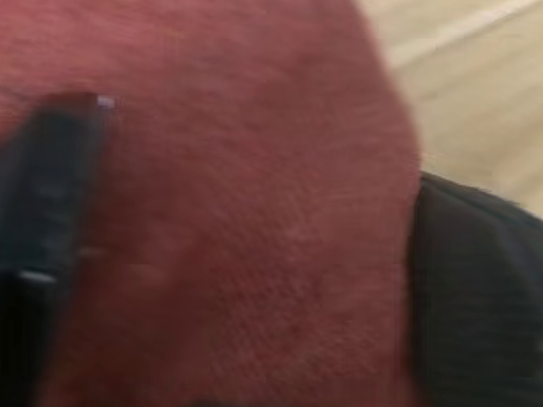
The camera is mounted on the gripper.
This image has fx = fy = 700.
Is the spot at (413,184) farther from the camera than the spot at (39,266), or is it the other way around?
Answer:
spot at (413,184)
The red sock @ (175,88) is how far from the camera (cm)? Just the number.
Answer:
10.5
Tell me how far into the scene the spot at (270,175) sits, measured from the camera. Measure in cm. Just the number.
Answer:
10.1
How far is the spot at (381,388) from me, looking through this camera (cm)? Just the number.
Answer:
9.3
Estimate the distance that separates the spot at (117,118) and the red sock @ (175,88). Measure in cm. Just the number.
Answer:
1.1
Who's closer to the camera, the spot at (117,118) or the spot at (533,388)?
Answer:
spot at (533,388)
